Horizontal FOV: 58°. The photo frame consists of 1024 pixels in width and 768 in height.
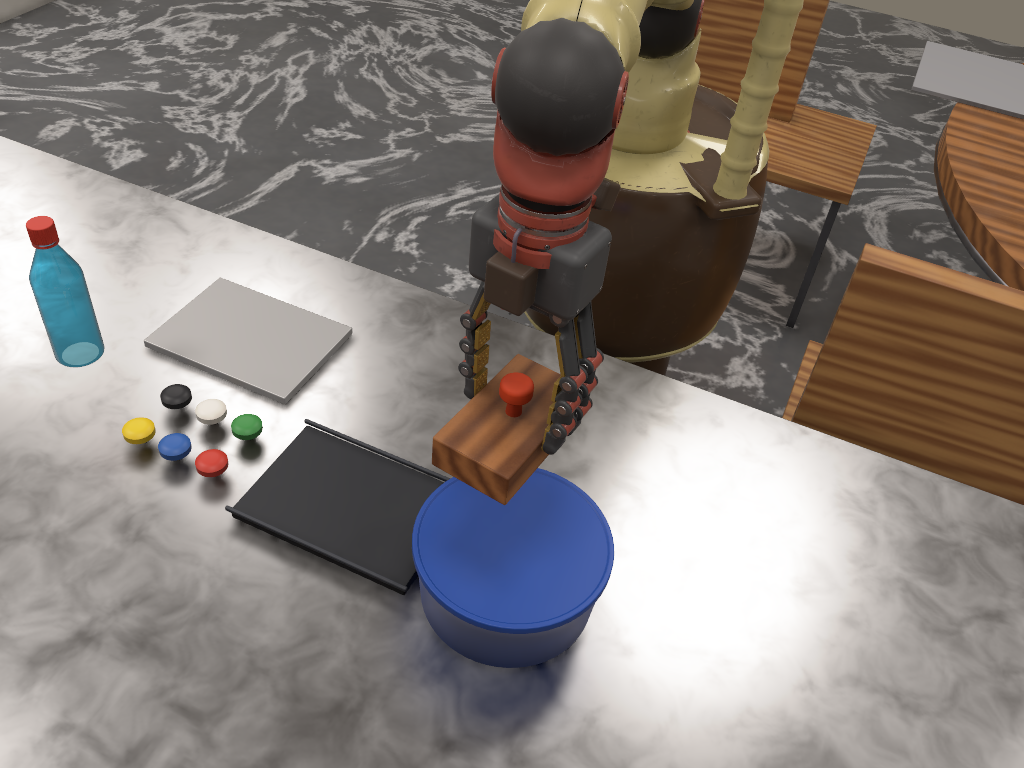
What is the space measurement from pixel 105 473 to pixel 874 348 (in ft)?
3.621

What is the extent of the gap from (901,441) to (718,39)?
1632 mm

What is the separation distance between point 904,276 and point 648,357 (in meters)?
0.409

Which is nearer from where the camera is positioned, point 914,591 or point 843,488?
point 914,591

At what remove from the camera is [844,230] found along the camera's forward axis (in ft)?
10.811

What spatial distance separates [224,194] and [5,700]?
2.500m

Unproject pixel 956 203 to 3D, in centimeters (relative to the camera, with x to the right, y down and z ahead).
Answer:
(93.5, -38.0, 194.8)

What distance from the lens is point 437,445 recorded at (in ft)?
2.456

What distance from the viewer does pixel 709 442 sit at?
118.2cm

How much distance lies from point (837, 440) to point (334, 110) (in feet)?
9.466

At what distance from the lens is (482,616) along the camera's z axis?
0.868m

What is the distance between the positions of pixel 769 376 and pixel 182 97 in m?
2.462

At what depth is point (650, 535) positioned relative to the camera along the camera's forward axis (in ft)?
3.496

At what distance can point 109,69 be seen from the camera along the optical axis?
3.695 m

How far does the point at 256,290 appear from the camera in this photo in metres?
1.325

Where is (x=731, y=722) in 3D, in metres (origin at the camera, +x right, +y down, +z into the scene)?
(0.215, 0.331, 0.907)

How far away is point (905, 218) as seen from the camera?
3.390 meters

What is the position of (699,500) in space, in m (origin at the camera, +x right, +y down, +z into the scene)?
(0.225, 0.140, 1.110)

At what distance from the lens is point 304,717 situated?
87.3 centimetres

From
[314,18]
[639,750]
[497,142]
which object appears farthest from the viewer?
[314,18]

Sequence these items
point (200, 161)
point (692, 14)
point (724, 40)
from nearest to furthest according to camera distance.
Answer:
point (692, 14) → point (724, 40) → point (200, 161)

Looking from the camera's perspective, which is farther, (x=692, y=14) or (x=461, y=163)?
(x=461, y=163)

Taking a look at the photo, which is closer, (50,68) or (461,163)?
(461,163)
